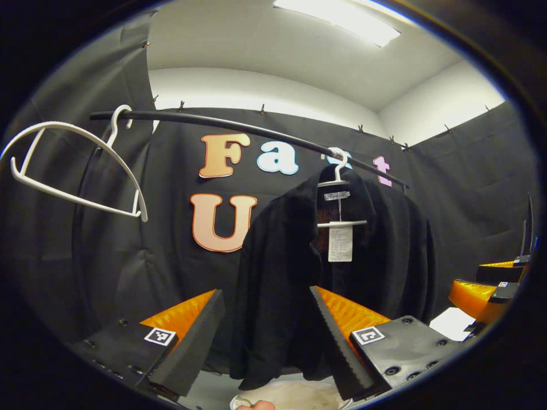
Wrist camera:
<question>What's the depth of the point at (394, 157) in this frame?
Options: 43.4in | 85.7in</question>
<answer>43.4in</answer>
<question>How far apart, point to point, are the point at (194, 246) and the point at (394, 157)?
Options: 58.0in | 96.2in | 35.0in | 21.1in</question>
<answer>58.0in</answer>
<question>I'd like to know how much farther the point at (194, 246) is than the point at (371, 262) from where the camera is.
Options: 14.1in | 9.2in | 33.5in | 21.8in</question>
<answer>21.8in</answer>
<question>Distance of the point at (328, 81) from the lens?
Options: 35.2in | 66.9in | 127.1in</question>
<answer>66.9in</answer>
